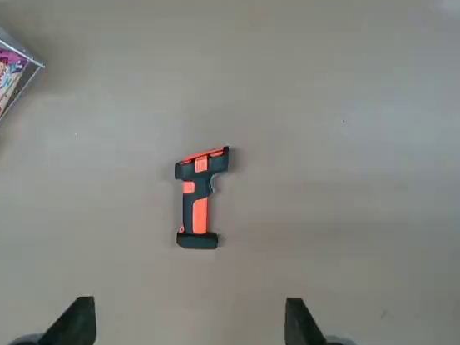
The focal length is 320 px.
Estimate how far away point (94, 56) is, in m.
0.60
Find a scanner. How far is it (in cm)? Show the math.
Pixel: (199, 196)
Edge pixels: (202, 152), (202, 248)
Size in the image = 248 - 152 = 96 px
Physical size ~ 17.7 cm
Distance from the camera = focal length * physical size / size in the image = 320 * 17.7 / 96 = 59.0 cm
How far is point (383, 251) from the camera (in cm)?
62.6
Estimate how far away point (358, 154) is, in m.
0.61
